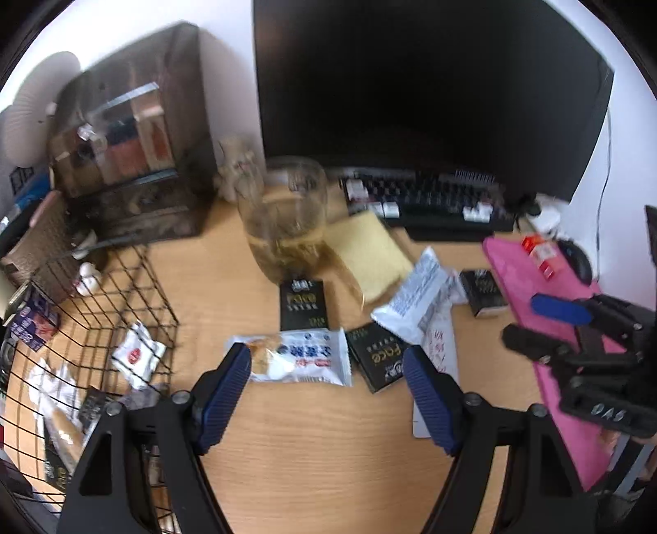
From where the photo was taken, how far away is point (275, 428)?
0.188 meters

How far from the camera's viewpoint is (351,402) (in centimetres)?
20.5

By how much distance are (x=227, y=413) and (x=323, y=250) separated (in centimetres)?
23.6

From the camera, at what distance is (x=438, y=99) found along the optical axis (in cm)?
20.2

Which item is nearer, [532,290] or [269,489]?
[269,489]

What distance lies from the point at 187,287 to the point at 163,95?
24.0 centimetres

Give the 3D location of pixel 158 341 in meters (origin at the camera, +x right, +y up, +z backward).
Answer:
(-0.189, -0.069, -0.233)

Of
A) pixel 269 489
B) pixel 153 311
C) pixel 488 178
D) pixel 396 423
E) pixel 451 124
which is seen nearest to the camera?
pixel 269 489

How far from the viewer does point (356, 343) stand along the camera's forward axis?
22.2cm

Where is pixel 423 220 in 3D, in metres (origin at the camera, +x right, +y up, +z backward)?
(0.146, 0.089, -0.350)

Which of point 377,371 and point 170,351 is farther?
point 170,351

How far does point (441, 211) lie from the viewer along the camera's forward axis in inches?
14.02

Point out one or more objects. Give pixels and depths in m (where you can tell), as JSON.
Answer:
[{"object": "wooden bench", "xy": [313, 452], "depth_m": 0.176}, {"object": "black wire basket", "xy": [156, 284]}]

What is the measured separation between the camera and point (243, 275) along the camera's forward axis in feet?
0.973

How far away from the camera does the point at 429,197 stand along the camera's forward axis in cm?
37.0

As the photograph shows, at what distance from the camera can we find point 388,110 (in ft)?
0.713

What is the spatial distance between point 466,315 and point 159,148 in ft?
1.384

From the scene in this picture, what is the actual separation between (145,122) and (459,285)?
17.26 inches
